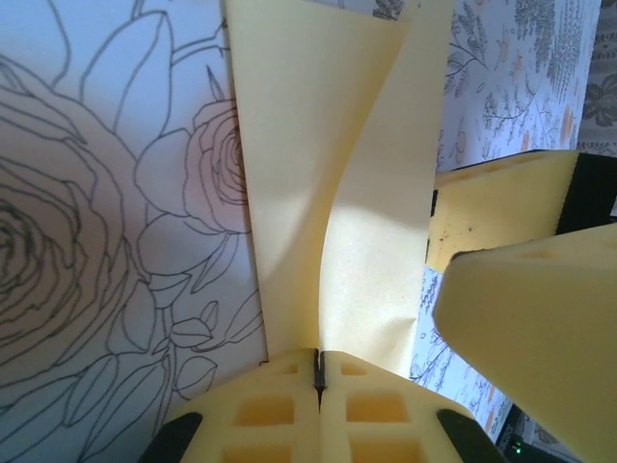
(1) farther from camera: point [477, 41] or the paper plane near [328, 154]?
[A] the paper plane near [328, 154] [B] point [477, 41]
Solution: B
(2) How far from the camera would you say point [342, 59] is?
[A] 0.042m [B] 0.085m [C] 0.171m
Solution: B
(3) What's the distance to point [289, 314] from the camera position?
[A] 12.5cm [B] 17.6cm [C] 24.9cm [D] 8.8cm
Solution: D
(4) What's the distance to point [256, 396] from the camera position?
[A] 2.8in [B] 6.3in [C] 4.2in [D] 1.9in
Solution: A
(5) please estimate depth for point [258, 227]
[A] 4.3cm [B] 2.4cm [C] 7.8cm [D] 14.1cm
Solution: C
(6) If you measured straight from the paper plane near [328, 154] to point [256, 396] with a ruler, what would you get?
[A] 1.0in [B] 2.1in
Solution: B
